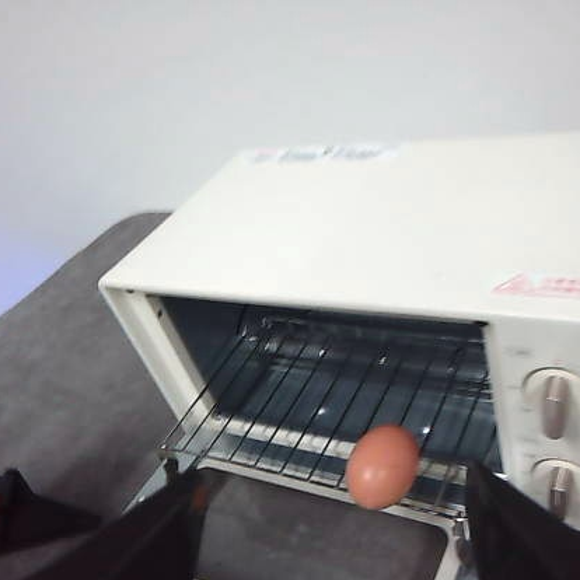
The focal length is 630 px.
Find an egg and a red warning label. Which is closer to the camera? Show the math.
Egg: pixel (383, 465), depth ≈ 41.4 cm
Red warning label: pixel (523, 283), depth ≈ 34.0 cm
Compare the depths: 34.0 < 41.4
Closer: red warning label
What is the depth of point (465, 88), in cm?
69.5
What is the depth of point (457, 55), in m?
0.674
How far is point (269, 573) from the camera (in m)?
0.476
